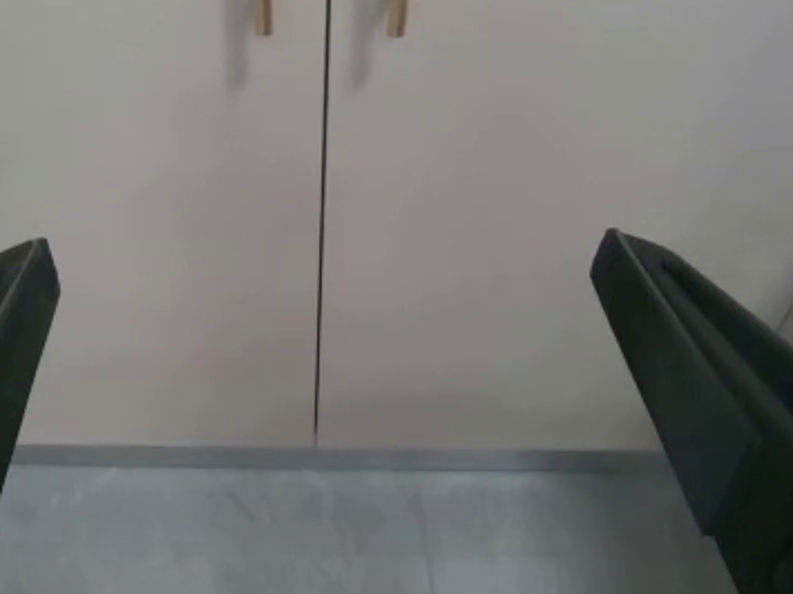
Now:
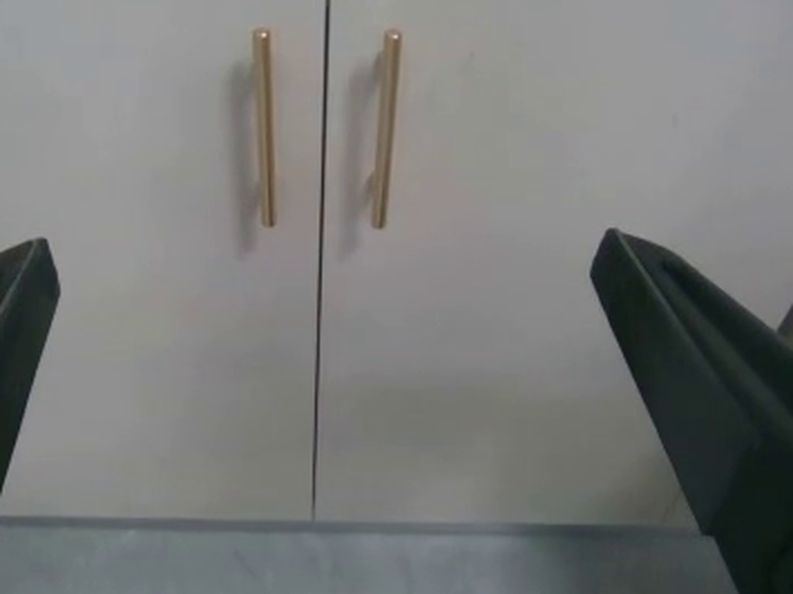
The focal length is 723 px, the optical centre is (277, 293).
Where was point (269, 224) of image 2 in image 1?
[264, 33]
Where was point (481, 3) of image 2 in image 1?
out of view
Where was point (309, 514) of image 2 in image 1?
[311, 440]
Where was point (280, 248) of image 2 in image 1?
[278, 75]
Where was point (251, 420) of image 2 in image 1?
[244, 315]
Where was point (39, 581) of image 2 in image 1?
[9, 522]
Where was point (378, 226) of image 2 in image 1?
[397, 35]
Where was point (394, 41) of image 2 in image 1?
out of view
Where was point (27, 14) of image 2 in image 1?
out of view
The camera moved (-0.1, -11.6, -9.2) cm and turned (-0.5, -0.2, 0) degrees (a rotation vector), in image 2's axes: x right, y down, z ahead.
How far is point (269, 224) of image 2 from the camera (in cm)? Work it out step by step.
Same point in image 1: (264, 33)
Lens distortion: small
Corrected for the turn = (264, 33) rotated by (0.5, 0.2, 0) degrees = (266, 26)
Disparity in y = 26 - 224 = -198 px
Pixels from centre = 26 - 293 = -267 px
Depth = (focal length * move down - pixels from centre * move ahead) / disparity = (723 * (-11.6) - (-267) * (-9.2)) / (-198) = (-8386.8 - 2456.4) / (-198) = -10843.2 / (-198) = 54.8 cm
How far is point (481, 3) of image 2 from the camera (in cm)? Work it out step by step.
Same point in image 1: out of view, so can't triangulate
Depth by eye ~ 44.5 cm
